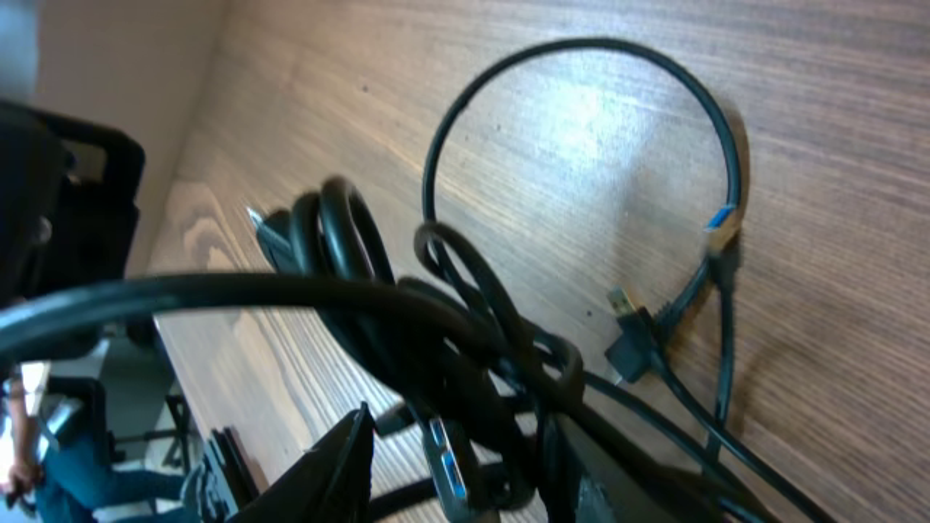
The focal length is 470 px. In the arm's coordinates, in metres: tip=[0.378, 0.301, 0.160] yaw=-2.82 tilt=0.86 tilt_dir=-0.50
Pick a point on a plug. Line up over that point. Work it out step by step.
Plug: pixel (628, 353)
Where the gripper would land: (471, 430)
Error right in the image: about -0.023 m, after correcting for the viewing angle (in raw pixels, the point is right of the landing spot)
Error up in the image: about 0.012 m
Image right, in the arm's axes = (cos(yaw), sin(yaw)) = (cos(-2.82), sin(-2.82)) = (-0.949, -0.316)
Image up, in the arm's axes = (-sin(yaw), cos(yaw)) = (0.316, -0.949)
Move = error right * image right + error up * image up = -0.023 * (-0.949, -0.316) + 0.012 * (0.316, -0.949) = (0.026, -0.004) m
Goal = tip + move = (0.378, 0.301) + (0.026, -0.004) = (0.404, 0.297) m
Distance to move = sqrt(0.026^2 + (-0.004)^2) = 0.026 m
Lined up before the move (within 0.02 m)? 0.026 >= 0.02, so no
